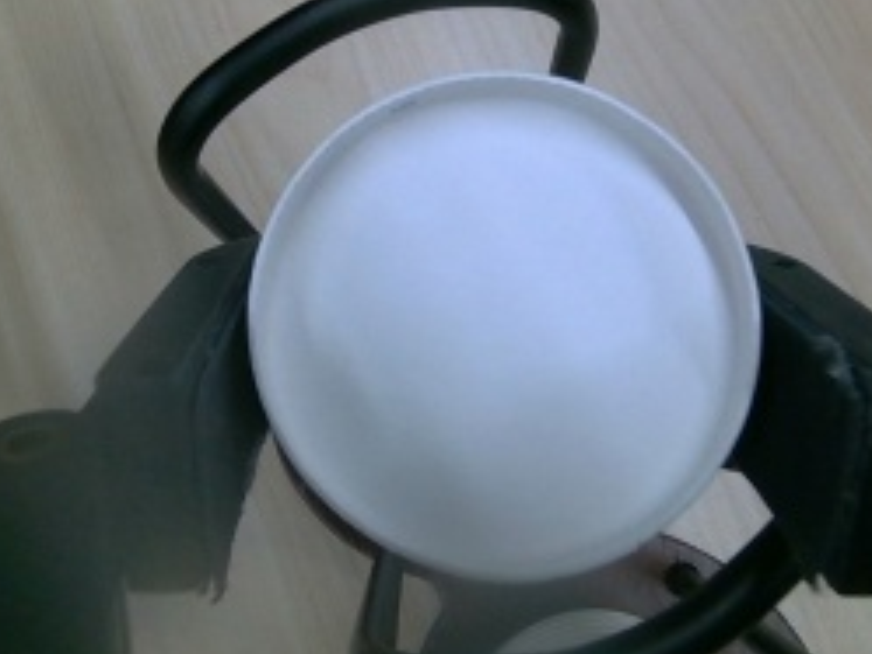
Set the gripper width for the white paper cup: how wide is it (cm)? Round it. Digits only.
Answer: 5
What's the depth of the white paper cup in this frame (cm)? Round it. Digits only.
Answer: 8
